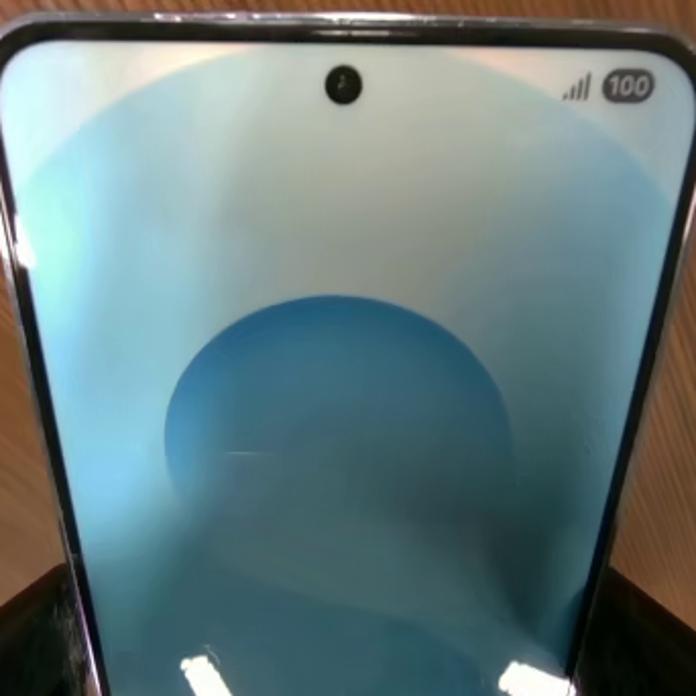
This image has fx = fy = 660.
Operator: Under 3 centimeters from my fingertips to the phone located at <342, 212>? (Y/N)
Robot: N.
